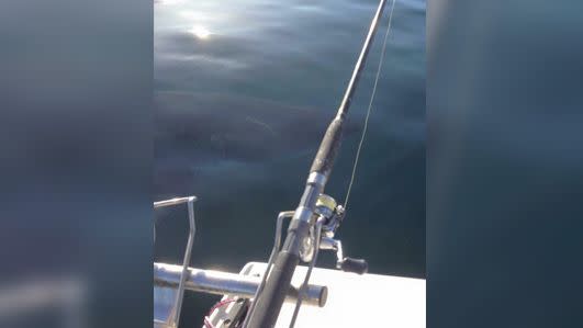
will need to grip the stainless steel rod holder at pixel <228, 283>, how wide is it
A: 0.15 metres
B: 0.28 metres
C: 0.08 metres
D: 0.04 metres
D

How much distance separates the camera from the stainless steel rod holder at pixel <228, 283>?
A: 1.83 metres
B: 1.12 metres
A

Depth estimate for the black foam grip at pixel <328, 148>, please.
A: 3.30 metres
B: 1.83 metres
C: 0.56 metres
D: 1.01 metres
B

